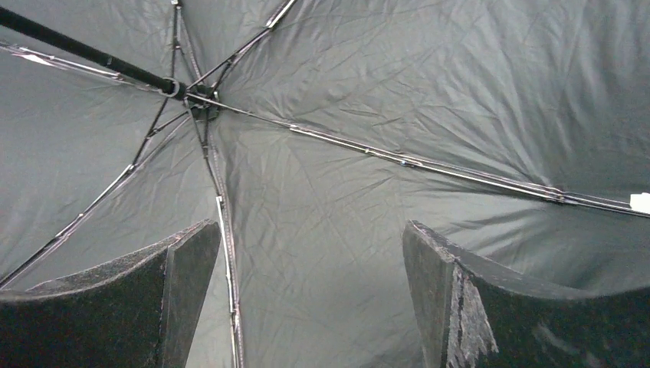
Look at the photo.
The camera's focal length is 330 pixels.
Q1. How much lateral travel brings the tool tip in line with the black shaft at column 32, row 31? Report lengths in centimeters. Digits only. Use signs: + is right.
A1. -16.0

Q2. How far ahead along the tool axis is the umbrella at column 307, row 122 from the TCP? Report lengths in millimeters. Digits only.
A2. 205

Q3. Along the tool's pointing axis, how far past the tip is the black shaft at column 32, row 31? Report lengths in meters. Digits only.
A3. 0.112

